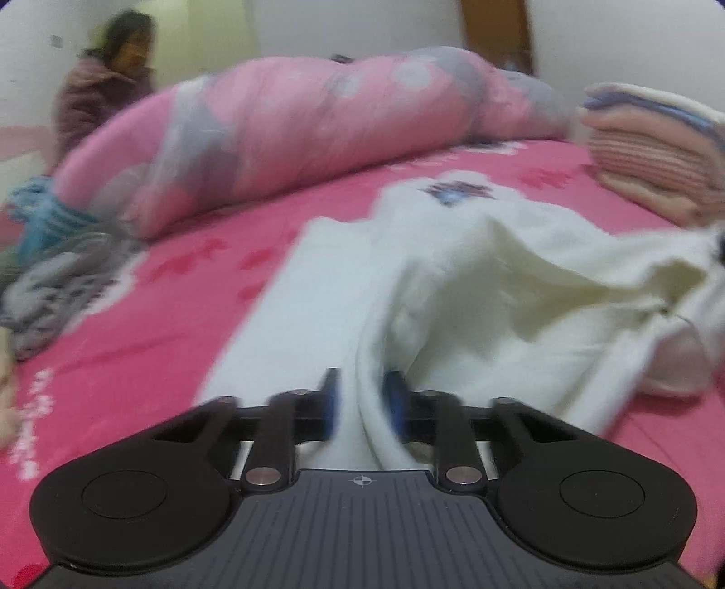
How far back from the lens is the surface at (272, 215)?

51.9 cm

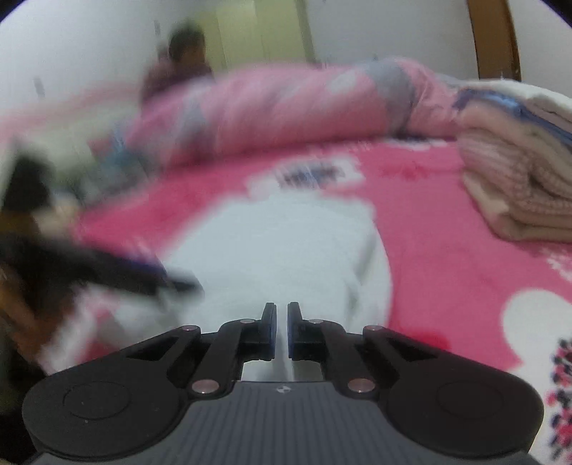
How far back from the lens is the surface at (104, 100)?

118.4 cm

